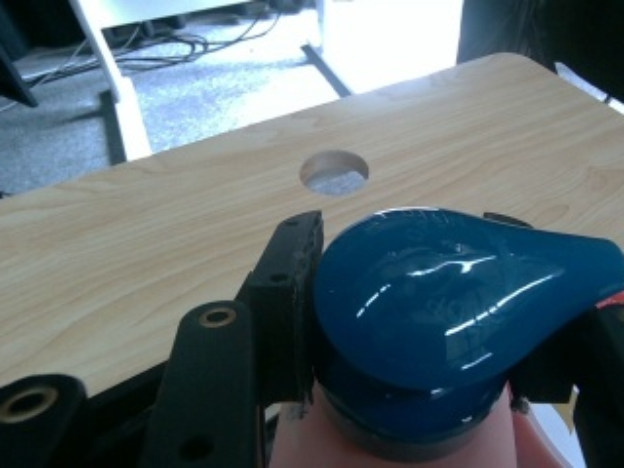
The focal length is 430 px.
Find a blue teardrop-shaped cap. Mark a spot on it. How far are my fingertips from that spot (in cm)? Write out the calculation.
Where the fingertips would meet: at (398, 262), depth: about 11.4 cm
Blue teardrop-shaped cap: at (447, 287), depth: about 7.3 cm
Forward = object depth - fingertip depth = 7.3 - 11.4 = -4.1 cm
Right of the fingertips: about 0.5 cm
Down from the fingertips: about 0.2 cm
Straight-line distance = sqrt(forward^2 + right^2 + down^2) = sqrt((-4.1)^2 + 0.5^2 + 0.2^2) = 4.1 cm
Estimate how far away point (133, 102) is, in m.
1.442
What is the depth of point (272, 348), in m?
0.076
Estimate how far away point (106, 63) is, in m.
1.331
